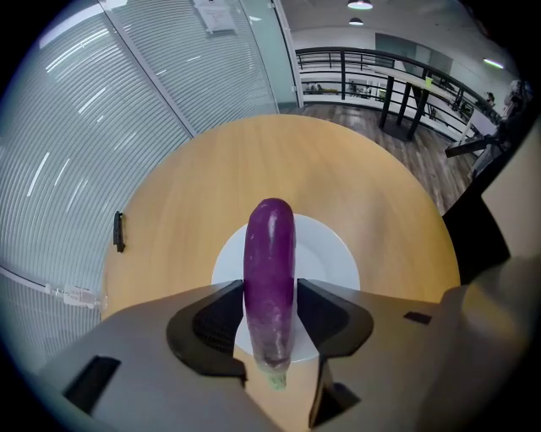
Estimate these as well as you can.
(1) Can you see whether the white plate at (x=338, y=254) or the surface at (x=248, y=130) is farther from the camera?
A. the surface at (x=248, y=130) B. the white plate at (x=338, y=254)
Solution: A
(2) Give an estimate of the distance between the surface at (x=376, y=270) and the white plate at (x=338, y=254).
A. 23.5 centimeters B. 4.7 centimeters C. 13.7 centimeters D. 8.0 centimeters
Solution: B
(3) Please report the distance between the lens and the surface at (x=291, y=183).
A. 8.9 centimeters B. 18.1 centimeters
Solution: B
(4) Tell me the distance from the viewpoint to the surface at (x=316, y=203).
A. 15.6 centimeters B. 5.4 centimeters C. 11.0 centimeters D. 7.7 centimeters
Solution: A
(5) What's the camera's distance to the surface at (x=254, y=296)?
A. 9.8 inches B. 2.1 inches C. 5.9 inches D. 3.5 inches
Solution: D
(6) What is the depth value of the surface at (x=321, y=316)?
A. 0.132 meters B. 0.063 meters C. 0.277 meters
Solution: B
